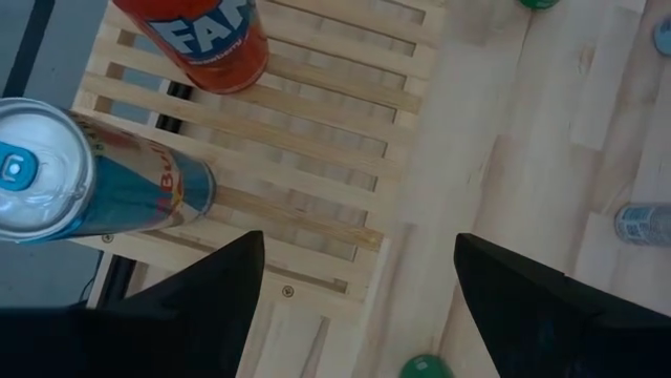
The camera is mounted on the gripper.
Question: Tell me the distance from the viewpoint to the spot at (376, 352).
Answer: 41.2 centimetres.

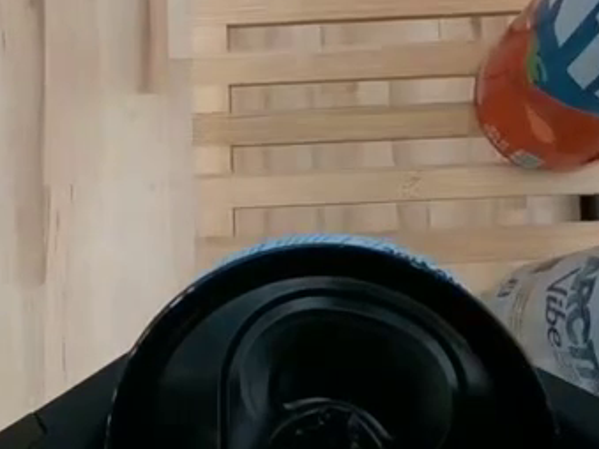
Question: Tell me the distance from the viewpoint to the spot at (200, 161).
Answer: 24.7 centimetres.

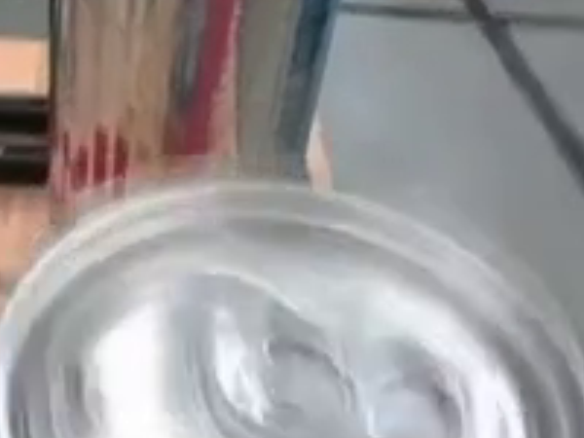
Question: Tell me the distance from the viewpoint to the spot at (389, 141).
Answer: 228.2 centimetres.

